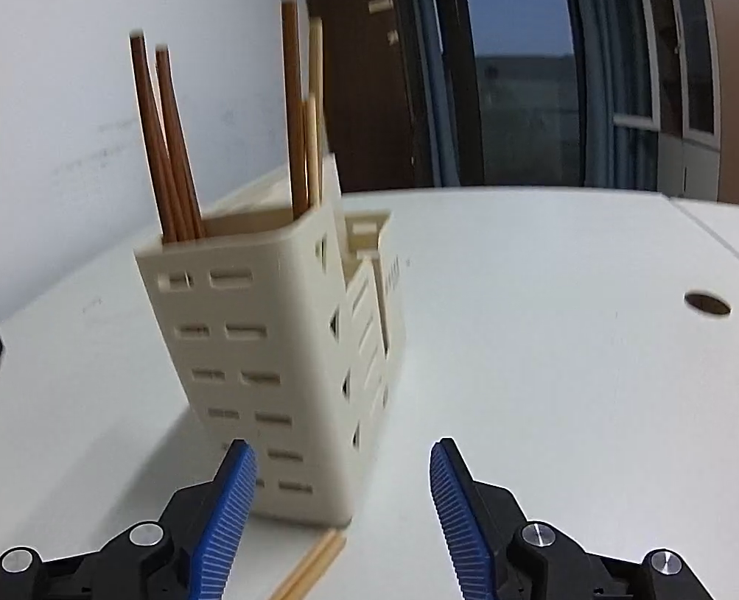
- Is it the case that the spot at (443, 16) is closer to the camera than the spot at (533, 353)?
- No.
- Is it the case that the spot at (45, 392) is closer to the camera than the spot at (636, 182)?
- Yes.
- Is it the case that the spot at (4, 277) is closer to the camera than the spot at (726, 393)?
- No.
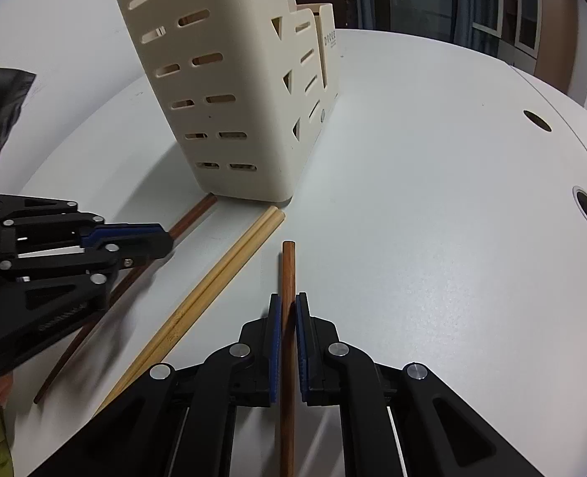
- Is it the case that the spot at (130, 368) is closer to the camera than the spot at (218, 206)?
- Yes.
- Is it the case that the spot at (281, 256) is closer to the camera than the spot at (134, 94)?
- Yes.
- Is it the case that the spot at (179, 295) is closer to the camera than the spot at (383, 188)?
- Yes.
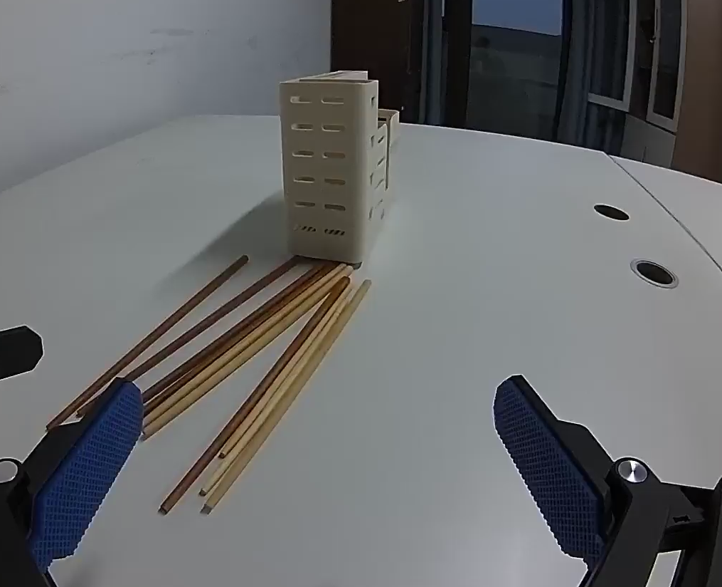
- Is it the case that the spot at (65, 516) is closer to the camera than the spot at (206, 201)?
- Yes.
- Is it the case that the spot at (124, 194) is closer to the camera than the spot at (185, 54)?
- Yes.
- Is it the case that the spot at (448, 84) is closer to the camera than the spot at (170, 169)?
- No.
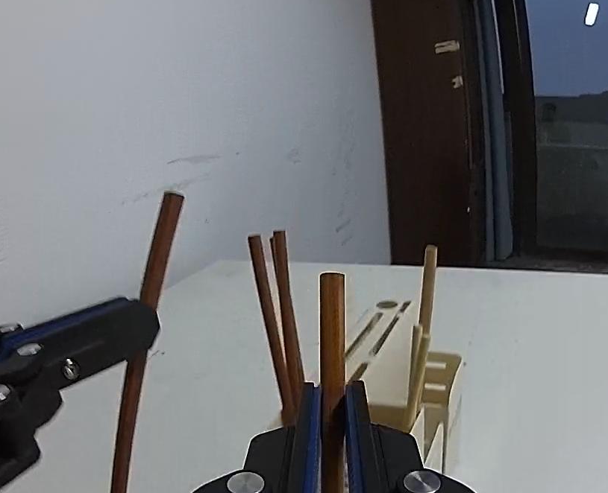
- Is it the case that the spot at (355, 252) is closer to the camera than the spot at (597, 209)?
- Yes.
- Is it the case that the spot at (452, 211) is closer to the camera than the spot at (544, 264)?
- Yes.
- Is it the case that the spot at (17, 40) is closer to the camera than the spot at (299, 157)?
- Yes.
